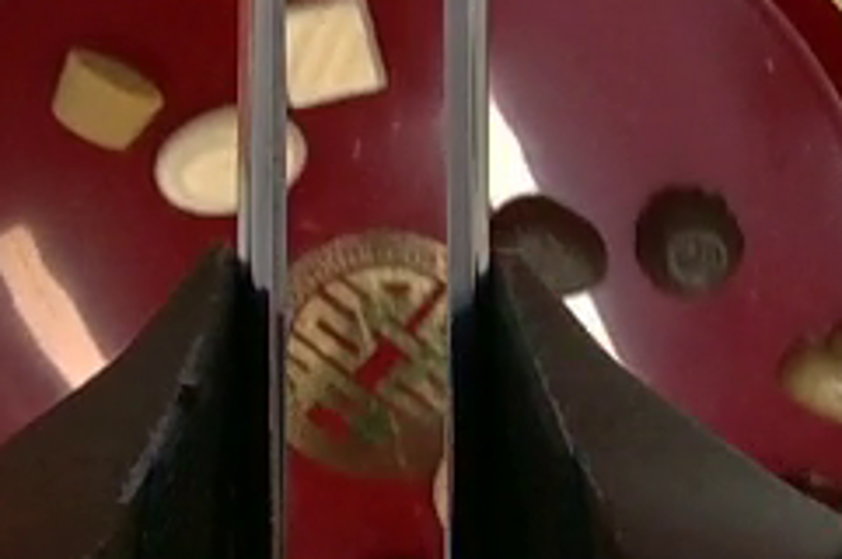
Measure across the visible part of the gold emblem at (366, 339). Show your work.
Physical size ≈ 6.7 cm
Edges: (366, 235), (366, 473)
Size in pixels = 473 - 235 = 238 px
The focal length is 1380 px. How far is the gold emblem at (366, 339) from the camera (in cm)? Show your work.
Depth = focal length · physical size / size in pixels = 1380 · 6.7 / 238 = 38.8 cm
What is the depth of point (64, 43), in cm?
35.8
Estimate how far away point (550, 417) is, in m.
0.10
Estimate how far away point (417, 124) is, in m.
0.36
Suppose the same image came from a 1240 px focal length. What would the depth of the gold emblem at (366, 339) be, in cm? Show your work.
Depth = focal length · physical size / size in pixels = 1240 · 6.7 / 238 = 34.9 cm
